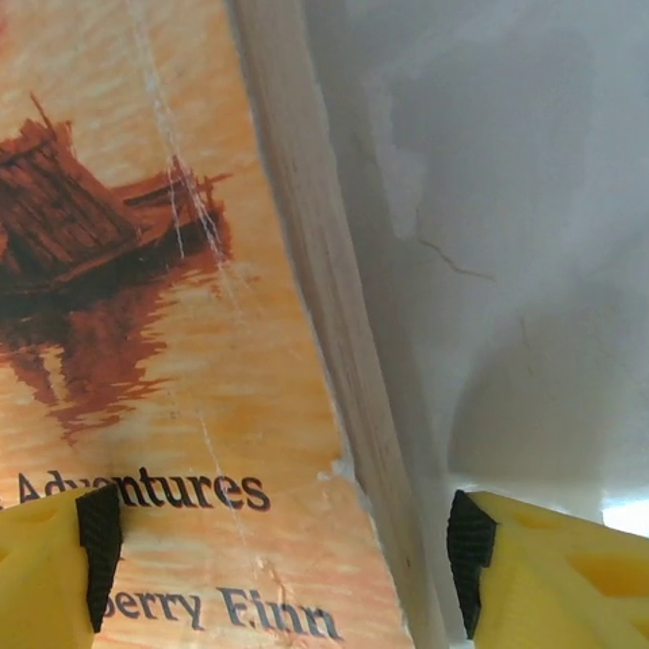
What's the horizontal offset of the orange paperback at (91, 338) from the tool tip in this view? Left by 31 millimeters.
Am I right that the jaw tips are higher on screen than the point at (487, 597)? Yes.
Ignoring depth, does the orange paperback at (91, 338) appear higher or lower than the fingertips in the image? Higher.
